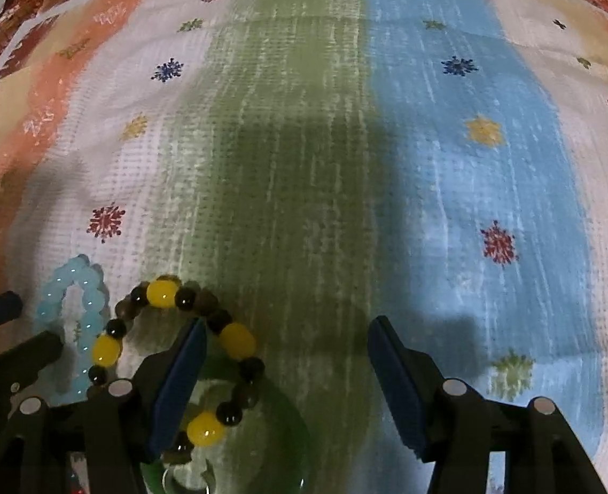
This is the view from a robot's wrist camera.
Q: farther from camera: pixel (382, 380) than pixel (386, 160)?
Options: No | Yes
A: No
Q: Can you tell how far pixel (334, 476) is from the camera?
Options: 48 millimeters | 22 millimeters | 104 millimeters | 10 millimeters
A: 104 millimeters
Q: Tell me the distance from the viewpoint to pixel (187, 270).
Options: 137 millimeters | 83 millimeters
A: 137 millimeters
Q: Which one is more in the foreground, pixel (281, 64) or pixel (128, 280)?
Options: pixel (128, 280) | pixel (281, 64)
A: pixel (128, 280)
